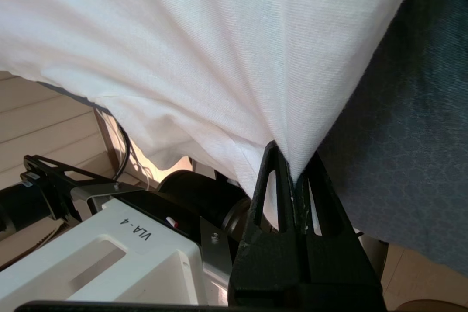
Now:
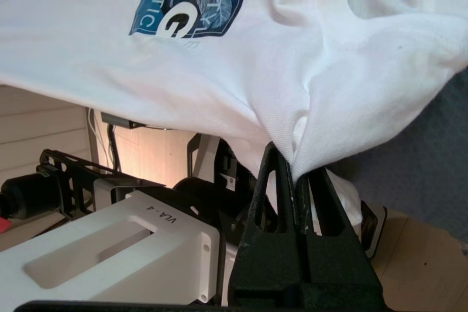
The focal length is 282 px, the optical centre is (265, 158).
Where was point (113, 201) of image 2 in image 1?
[93, 212]
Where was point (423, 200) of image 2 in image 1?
[429, 247]
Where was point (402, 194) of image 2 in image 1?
[398, 235]
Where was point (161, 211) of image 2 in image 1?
[136, 225]
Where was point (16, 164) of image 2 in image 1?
hidden
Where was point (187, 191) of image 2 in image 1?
[171, 193]
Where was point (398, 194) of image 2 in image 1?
[393, 233]
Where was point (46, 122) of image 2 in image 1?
[51, 112]
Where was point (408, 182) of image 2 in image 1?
[405, 225]
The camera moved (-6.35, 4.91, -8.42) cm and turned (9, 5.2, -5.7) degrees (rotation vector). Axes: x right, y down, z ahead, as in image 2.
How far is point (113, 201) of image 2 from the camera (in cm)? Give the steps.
Same point in image 1: (93, 212)
Lens distortion: small
With the camera's turn undone = (93, 212) rotated by (-9, -5.2, 5.7) degrees = (40, 244)
Parallax in x = 40 - 113 = -73 px
Pixels from centre = 40 - 265 = -225 px
Depth = (focal length * move right - pixels from centre * move ahead) / parallax = (282 * (-6.35) - (-225) * (-8.42)) / (-73) = (-1790.7 - 1894.5) / (-73) = -3685.2 / (-73) = 50.5 cm
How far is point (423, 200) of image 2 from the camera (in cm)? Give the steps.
Same point in image 1: (429, 247)
Lens distortion: small
With the camera's turn undone = (429, 247) rotated by (-9, -5.2, 5.7) degrees = (394, 308)
Parallax in y = 308 - 200 = 108 px
Pixels from centre = 308 - 158 = 150 px
Depth = (focal length * move down - pixels from centre * move ahead) / parallax = (282 * 4.91 - 150 * (-8.42)) / 108 = (1384.62 - (-1263)) / 108 = 2647.62 / 108 = 24.5 cm
